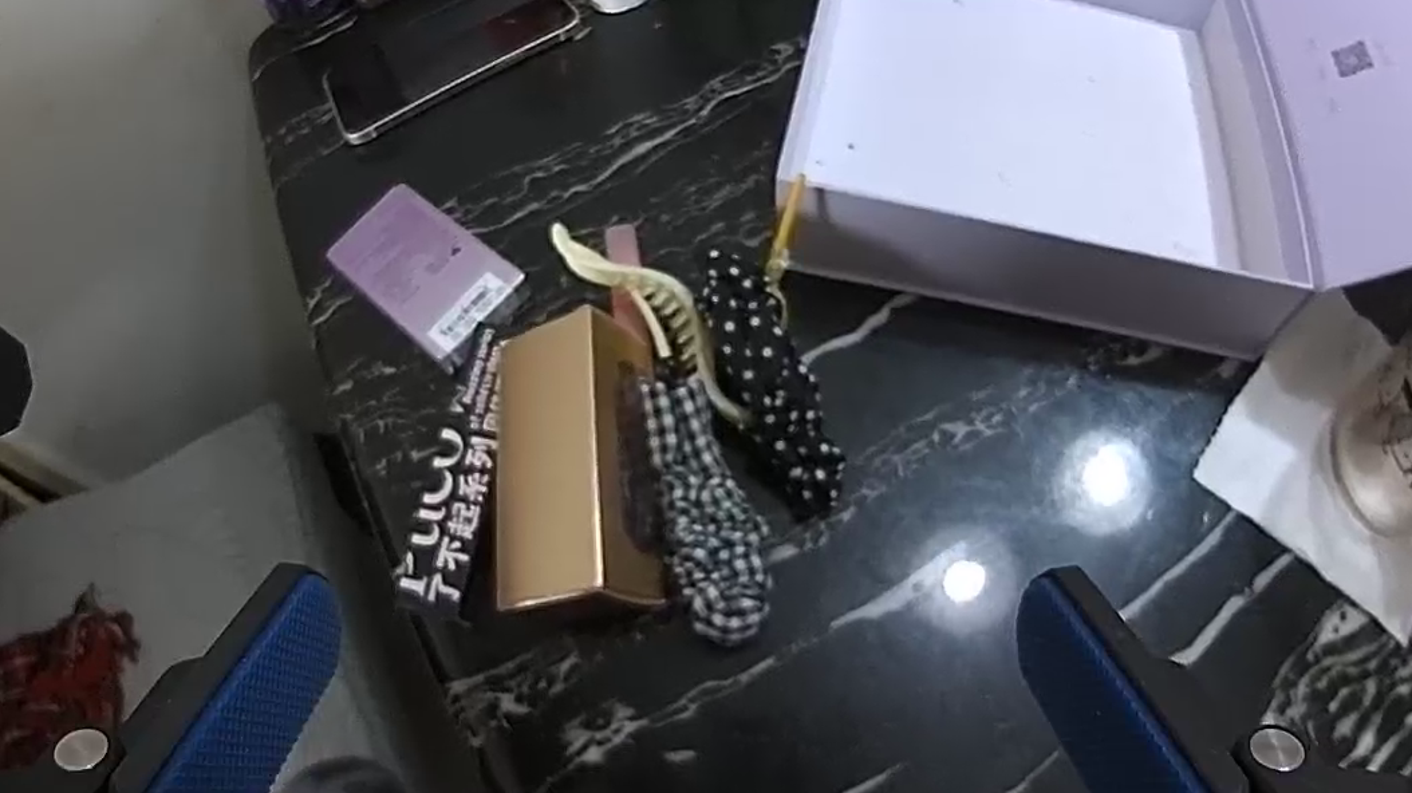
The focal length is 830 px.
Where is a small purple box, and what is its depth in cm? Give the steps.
Position in the image: (426, 268)
Endpoints: (383, 317), (459, 225)
Span in pixels = √((459 - 383)² + (317 - 225)²) = 119 px
True span ≈ 5.2 cm
Depth = focal length × true span / span in pixels = 830 × 5.2 / 119 = 36.3 cm
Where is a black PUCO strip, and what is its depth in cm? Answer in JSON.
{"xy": [448, 496], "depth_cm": 28.9}
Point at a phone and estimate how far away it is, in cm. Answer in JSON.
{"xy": [448, 56], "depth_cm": 42.6}
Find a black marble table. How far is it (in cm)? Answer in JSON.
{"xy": [898, 697], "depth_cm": 25.6}
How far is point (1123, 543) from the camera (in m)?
0.270
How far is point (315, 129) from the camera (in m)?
0.422
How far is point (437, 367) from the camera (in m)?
0.338
